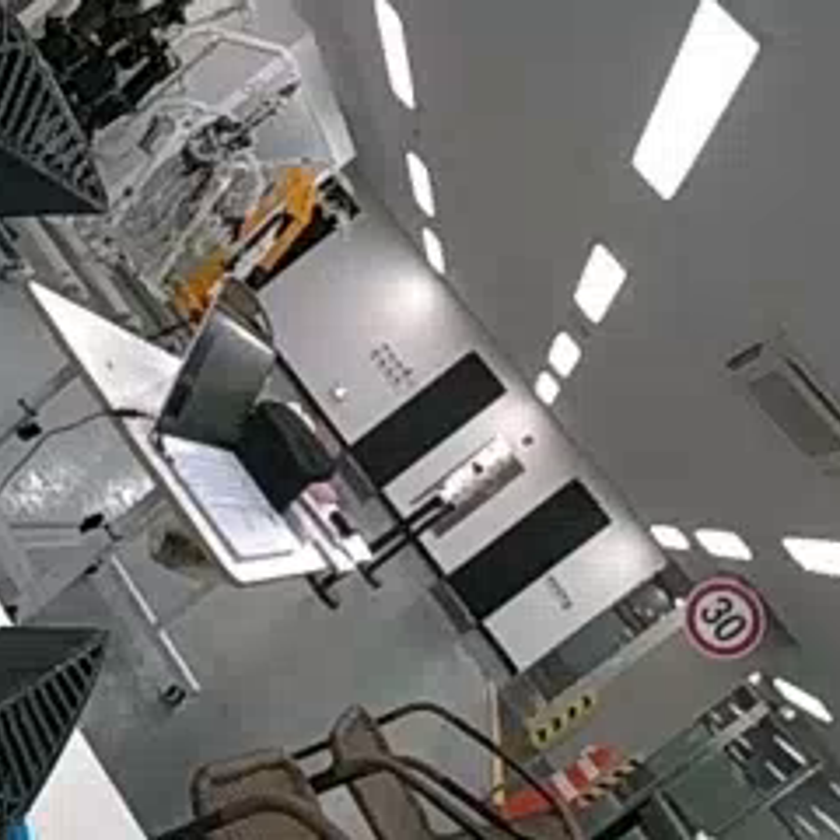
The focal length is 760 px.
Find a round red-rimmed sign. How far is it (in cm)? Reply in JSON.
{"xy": [722, 617], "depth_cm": 452.8}
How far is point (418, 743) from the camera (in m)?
4.577
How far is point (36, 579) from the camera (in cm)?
123.0
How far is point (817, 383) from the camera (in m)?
3.699
